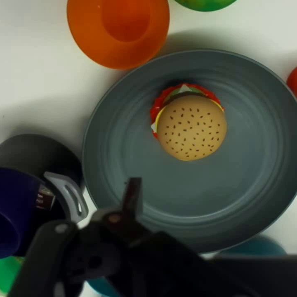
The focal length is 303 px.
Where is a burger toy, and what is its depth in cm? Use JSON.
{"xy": [191, 128], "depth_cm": 28.0}
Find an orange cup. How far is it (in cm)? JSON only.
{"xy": [119, 33], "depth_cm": 30.7}
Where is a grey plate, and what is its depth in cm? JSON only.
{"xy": [249, 177], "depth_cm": 38.0}
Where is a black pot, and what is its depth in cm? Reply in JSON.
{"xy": [30, 157], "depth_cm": 29.1}
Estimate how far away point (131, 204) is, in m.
0.128
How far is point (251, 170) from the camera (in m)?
0.376
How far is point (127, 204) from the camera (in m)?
0.127
